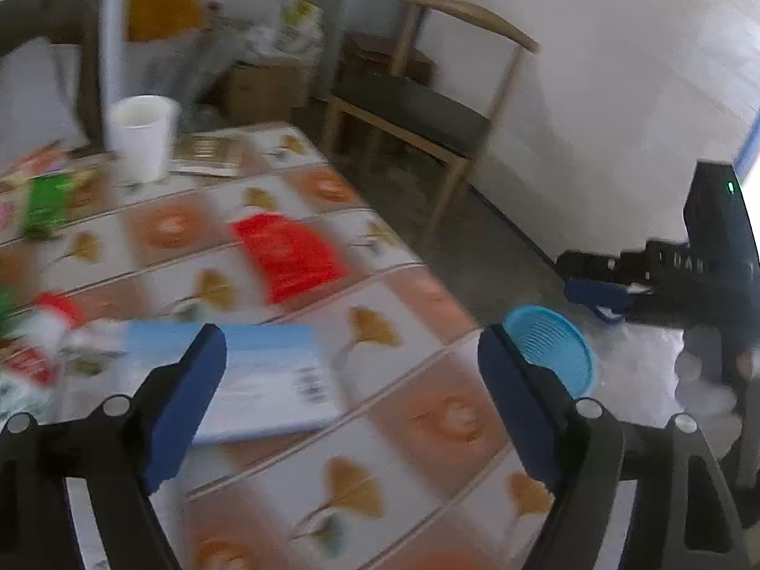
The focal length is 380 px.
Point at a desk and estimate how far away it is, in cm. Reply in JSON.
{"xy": [409, 313], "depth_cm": 33.4}
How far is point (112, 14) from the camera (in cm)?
57.4
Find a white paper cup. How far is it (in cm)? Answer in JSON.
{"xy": [142, 138], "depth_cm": 34.3}
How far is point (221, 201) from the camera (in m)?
0.40
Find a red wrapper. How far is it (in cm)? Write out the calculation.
Pixel: (289, 257)
Edges: (255, 267), (317, 233)
Size in the image = √((317 - 255)² + (267 - 233)²) = 71 px
Actual size ≈ 6.4 cm
Depth = focal length × actual size / size in the image = 380 × 6.4 / 71 = 34.3 cm
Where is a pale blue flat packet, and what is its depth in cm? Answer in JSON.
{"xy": [249, 387], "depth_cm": 20.9}
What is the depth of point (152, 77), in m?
1.26
